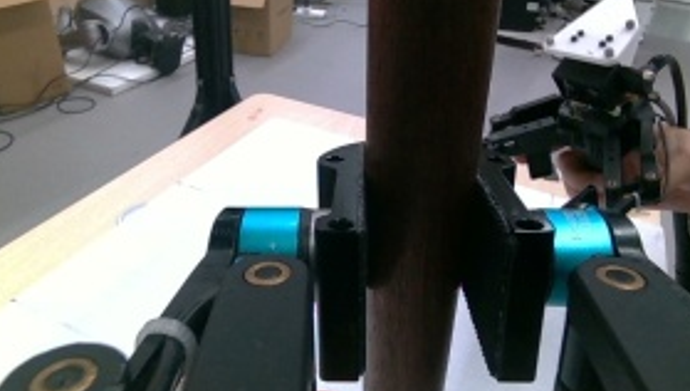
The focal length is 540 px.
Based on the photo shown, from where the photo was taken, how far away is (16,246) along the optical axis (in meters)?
0.52

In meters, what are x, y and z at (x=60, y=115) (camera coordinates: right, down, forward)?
(-1.092, -0.311, 2.066)

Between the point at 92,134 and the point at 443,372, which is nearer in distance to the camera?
the point at 443,372

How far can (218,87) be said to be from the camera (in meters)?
1.53

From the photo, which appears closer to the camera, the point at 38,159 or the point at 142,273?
the point at 142,273

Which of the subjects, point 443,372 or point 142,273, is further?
point 142,273

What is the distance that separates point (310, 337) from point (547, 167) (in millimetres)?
396

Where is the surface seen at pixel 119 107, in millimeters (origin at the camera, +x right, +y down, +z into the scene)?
(-902, -354, 2154)

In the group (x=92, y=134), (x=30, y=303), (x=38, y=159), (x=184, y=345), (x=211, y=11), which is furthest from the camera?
(x=92, y=134)

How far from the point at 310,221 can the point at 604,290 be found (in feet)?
0.14

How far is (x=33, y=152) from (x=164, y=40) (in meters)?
0.80

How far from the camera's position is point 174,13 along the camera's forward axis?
318.0 centimetres

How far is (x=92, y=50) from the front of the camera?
7.868 feet

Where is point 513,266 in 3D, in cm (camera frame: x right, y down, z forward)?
(2.5, 1.0, 7.9)

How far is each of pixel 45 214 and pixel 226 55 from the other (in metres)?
0.70

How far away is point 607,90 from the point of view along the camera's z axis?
1.109 feet

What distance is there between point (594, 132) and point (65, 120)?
2.09 m

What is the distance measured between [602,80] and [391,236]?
299 millimetres

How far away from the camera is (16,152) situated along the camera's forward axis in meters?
1.83

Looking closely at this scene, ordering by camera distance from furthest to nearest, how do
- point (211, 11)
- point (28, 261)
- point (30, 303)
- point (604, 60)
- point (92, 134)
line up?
point (92, 134), point (211, 11), point (28, 261), point (30, 303), point (604, 60)

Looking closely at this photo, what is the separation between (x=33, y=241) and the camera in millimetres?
520

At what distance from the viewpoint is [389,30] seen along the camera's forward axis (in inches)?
3.09

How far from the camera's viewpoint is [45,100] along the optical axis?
2.16m
